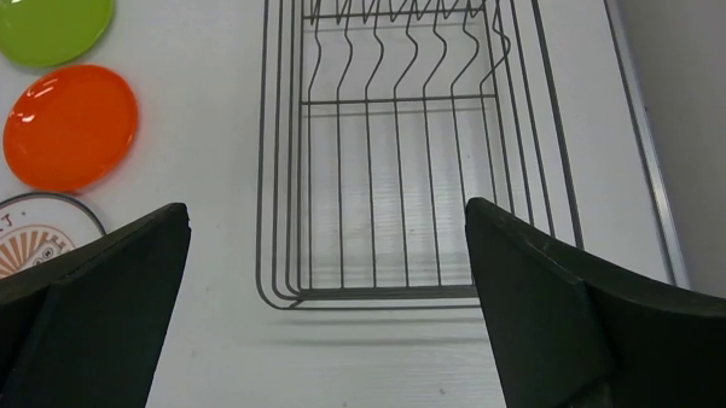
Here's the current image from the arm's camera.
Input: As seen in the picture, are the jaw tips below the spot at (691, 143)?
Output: Yes.
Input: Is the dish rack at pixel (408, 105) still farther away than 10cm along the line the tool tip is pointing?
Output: yes
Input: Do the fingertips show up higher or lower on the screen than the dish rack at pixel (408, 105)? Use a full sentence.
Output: In the 2D image, the fingertips appear lower than the dish rack at pixel (408, 105).
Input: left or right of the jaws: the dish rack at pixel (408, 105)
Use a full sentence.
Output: To reach the dish rack at pixel (408, 105), the hand has to go right.
